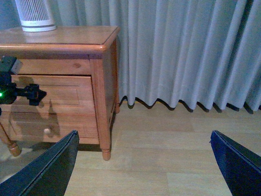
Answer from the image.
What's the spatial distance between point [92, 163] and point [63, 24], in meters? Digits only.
0.721
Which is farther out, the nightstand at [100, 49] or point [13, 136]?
point [13, 136]
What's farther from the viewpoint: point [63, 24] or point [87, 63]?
point [63, 24]
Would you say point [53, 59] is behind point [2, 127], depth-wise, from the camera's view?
no
